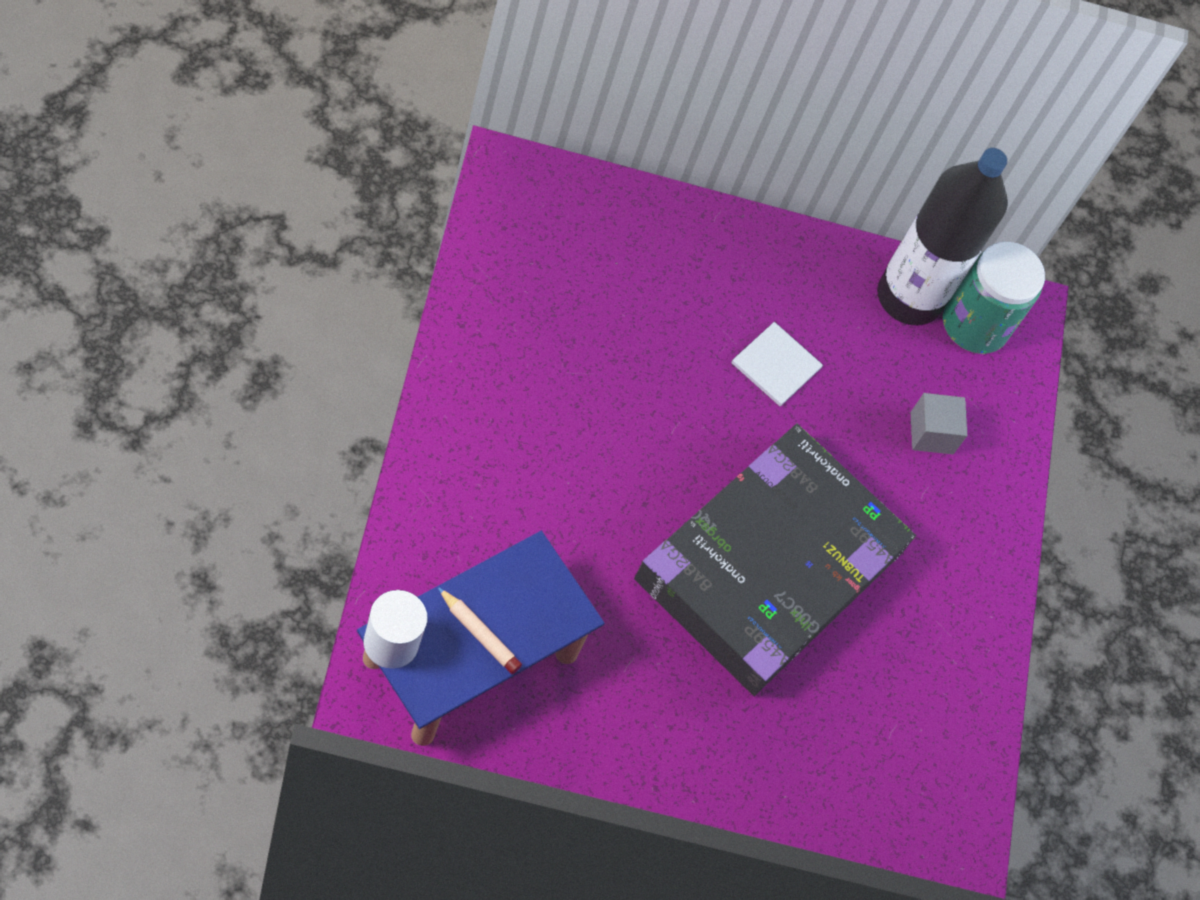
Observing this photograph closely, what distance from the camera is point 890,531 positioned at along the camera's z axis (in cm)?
258.3

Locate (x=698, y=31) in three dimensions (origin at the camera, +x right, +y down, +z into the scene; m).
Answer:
(0.124, -0.529, 2.801)

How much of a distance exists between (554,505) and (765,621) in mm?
282

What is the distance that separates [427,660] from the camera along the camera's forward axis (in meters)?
2.364

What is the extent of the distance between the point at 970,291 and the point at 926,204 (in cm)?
13.9

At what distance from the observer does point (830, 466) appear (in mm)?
2607

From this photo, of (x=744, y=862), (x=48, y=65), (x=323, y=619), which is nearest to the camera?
(x=744, y=862)

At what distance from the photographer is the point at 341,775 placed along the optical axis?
2086 millimetres

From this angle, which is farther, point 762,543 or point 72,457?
point 72,457

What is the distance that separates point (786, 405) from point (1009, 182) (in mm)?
508

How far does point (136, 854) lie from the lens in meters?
3.214

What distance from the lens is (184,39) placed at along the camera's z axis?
385.6 centimetres

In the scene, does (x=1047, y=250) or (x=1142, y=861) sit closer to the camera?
(x=1142, y=861)

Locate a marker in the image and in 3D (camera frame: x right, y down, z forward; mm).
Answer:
(482, 633), at (-126, 196, 2373)

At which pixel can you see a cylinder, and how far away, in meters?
(395, 629), 2.293 meters

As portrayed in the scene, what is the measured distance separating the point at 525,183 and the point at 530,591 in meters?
0.597

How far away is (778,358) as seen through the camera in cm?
271.5

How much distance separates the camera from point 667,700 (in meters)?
2.495

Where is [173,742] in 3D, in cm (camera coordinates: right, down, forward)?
(-63.5, 43.5, 329.8)
